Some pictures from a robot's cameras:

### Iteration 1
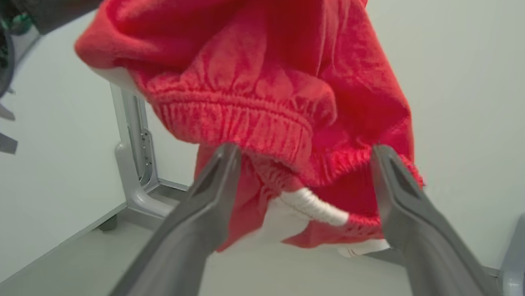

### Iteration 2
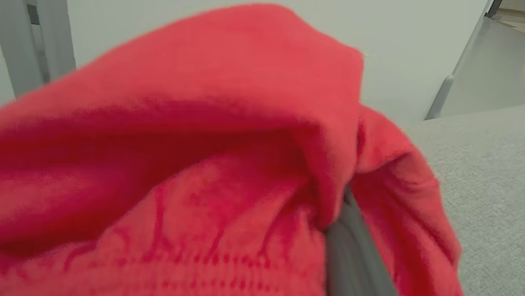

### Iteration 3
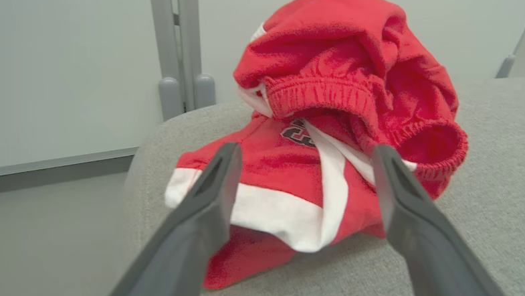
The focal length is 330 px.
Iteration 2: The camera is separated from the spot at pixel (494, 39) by 2528 millimeters.
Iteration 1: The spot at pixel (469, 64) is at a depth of 552 millimeters.
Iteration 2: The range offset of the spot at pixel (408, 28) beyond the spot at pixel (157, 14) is 240 millimeters.
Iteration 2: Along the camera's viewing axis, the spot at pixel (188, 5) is 488 millimeters out.
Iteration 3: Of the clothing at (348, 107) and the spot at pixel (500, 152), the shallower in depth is the clothing at (348, 107).
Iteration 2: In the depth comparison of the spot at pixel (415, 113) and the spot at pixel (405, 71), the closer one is the spot at pixel (405, 71).
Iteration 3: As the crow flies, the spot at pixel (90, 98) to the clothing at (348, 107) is 606 millimeters.
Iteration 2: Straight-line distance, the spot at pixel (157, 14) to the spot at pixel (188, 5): 48 millimeters.
